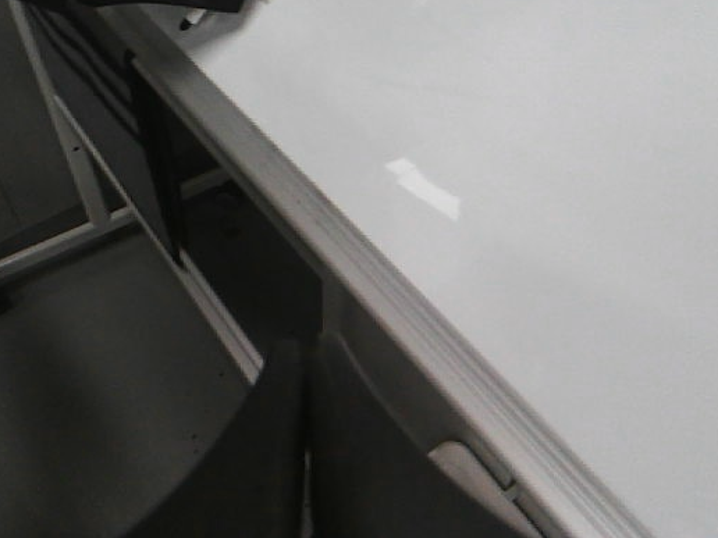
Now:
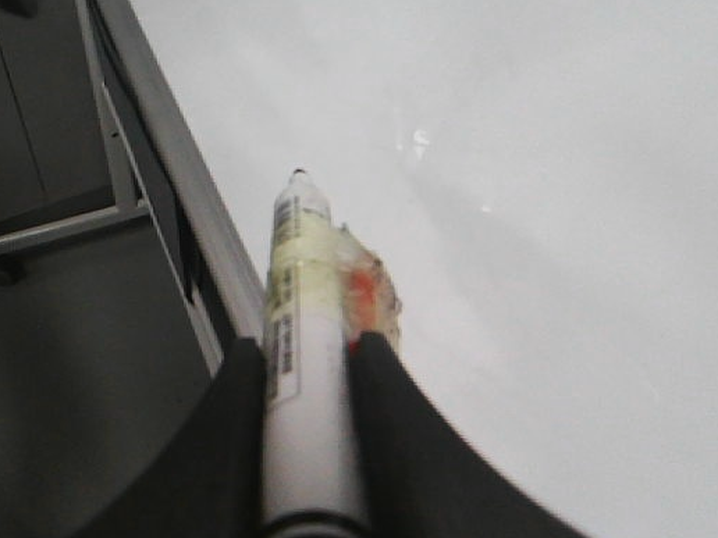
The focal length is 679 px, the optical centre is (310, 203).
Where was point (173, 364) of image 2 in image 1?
[172, 360]
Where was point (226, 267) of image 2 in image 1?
[198, 104]
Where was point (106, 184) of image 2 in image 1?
[76, 203]
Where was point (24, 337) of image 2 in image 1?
[20, 362]
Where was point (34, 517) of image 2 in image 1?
[58, 530]
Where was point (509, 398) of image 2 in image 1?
[451, 100]
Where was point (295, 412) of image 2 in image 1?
moved
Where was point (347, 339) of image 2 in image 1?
moved
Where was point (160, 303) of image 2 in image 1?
[150, 306]
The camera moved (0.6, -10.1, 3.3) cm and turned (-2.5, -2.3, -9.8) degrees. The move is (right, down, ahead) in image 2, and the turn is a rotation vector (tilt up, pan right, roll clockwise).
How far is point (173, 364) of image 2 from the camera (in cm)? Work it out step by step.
In image 1: (172, 360)
Lens distortion: small
Corrected for the turn = (172, 360) rotated by (2.5, 2.3, 9.8) degrees = (179, 305)
Shift in y = 305 - 364 = -59 px
Pixels from centre = 305 - 203 = 102 px
Depth = (focal length * move down - pixels from centre * move ahead) / shift = (679 * (-10.1) - 102 * 3.3) / (-59) = (-6857.9 - 336.6) / (-59) = -7194.5 / (-59) = 121.9 cm
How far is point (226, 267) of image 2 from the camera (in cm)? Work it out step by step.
In image 1: (198, 104)
Lens distortion: small
Corrected for the turn = (198, 104) rotated by (2.5, 2.3, 9.8) degrees = (246, 59)
Shift in y = 59 - 267 = -208 px
Pixels from centre = 59 - 203 = -144 px
Depth = (focal length * move down - pixels from centre * move ahead) / shift = (679 * (-10.1) - (-144) * 3.3) / (-208) = (-6857.9 - (-475.2)) / (-208) = -6382.7 / (-208) = 30.7 cm
